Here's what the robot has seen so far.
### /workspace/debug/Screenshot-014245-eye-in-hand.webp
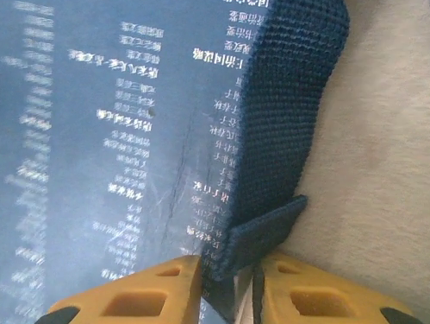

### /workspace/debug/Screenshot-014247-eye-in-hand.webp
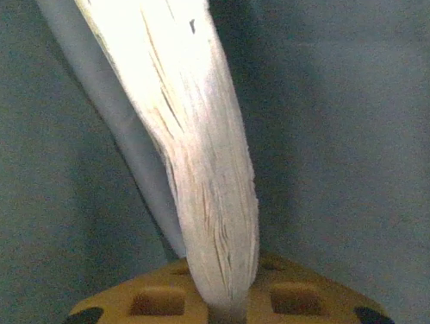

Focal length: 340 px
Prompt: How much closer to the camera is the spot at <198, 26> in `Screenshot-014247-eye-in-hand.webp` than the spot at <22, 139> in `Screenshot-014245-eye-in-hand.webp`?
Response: 2.1 inches.

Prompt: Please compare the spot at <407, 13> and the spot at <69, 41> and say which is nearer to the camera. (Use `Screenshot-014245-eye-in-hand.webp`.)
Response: The spot at <407, 13>.

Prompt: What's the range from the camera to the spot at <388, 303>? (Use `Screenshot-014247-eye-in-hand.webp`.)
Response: 4.9 inches.

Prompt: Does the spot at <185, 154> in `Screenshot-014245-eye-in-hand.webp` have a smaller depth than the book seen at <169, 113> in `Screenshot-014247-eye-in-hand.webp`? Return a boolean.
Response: False

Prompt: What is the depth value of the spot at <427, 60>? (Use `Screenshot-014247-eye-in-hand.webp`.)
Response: 2.7 inches.

